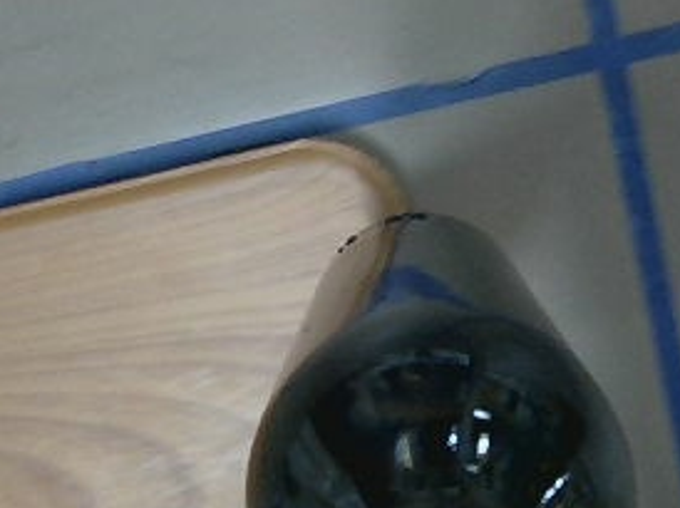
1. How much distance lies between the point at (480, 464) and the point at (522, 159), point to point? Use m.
0.238 m.
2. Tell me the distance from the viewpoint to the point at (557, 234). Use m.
0.412 m.
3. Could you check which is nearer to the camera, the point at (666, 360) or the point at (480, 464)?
The point at (480, 464).
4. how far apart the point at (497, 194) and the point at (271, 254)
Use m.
0.085 m.
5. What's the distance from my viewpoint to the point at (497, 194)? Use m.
0.412 m.
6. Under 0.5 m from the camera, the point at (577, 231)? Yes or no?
Yes.
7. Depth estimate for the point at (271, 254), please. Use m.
0.424 m.
